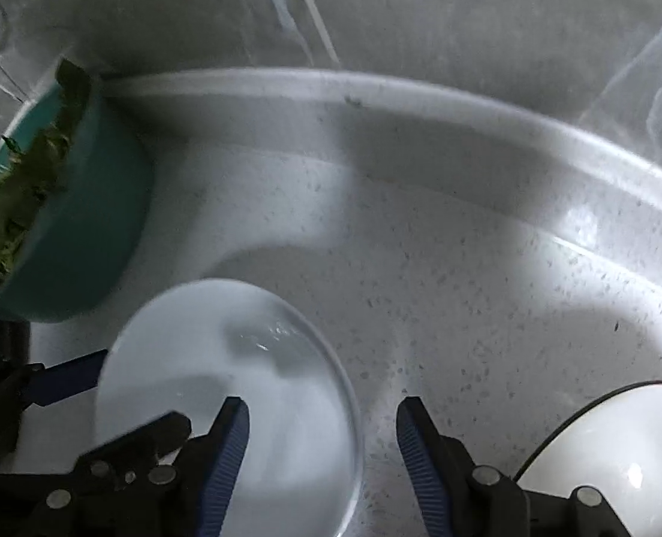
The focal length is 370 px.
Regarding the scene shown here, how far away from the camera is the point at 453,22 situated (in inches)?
3.27

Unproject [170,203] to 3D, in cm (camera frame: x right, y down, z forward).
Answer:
(-9.9, -4.3, 21.1)

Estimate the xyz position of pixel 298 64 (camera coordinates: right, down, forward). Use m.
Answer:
(-0.012, -0.081, 0.128)

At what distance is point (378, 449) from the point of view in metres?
0.137

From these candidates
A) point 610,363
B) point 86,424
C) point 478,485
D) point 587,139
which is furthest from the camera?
point 86,424

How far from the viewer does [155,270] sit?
198 mm

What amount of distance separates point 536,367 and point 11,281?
25.3cm

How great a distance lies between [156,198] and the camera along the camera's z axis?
21.7cm

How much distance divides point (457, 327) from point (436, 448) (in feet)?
0.236

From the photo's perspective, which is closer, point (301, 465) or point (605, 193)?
point (605, 193)

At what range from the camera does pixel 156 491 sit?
2.44 inches

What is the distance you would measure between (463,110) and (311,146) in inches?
3.25

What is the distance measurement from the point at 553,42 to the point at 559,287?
0.338 feet

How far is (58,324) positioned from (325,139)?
22.7 cm

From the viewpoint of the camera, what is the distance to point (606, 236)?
0.403 feet

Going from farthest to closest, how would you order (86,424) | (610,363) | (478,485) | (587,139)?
(86,424) → (610,363) → (587,139) → (478,485)

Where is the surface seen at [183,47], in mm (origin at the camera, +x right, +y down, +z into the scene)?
(-64, -102, 134)

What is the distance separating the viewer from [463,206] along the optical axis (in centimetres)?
16.1

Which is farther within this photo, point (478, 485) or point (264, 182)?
point (264, 182)

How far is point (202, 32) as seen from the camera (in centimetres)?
12.1

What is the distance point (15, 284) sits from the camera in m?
0.139

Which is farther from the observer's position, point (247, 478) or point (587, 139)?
point (247, 478)

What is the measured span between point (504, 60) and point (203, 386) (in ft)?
0.597
